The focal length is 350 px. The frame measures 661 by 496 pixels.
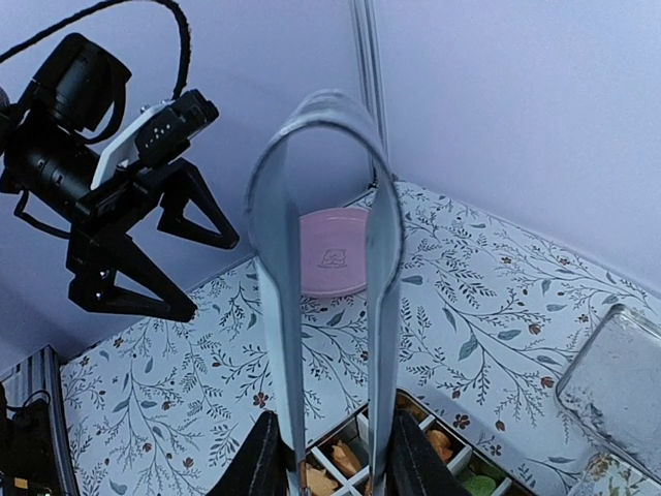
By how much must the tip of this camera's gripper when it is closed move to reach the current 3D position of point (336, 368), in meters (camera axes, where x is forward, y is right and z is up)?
(0.276, 0.004, -0.082)

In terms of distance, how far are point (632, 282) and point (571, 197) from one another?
0.518ft

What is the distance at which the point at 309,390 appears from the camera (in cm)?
35.1

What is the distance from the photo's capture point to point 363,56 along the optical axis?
600 mm

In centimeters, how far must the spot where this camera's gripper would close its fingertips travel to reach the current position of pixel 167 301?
15.0

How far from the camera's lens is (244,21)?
44.8cm

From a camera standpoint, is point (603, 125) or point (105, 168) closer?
point (105, 168)

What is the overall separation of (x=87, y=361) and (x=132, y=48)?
17.45 inches

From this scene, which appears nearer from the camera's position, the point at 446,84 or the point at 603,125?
the point at 603,125

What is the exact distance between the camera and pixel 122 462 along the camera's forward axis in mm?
286

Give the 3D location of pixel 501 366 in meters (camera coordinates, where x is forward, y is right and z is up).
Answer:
(0.333, 0.182, -0.130)

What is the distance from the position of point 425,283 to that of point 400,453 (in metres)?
0.401

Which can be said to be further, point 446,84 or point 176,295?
point 446,84

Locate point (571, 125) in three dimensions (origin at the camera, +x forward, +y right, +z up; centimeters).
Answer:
(38.8, 33.0, 16.5)

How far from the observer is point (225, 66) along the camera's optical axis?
0.463 meters

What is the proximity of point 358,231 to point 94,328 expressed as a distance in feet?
1.559

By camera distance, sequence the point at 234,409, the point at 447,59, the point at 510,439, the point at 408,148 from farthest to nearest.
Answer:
the point at 408,148
the point at 447,59
the point at 234,409
the point at 510,439

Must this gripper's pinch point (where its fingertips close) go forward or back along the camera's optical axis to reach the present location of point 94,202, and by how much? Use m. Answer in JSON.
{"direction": "forward", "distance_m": 0.089}

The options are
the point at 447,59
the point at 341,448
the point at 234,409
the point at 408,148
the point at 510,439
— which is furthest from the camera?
the point at 408,148

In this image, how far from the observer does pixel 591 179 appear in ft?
1.301

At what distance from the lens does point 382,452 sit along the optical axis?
0.242ft

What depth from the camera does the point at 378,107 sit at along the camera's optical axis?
661 millimetres

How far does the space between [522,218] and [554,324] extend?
22.3 cm

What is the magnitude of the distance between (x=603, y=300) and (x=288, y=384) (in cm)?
47.8

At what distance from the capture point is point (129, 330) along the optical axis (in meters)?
0.453

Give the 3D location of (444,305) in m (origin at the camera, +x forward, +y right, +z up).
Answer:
(0.419, 0.140, -0.074)

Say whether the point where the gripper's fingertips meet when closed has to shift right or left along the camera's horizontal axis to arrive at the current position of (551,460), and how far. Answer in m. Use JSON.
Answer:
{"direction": "right", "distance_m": 0.200}
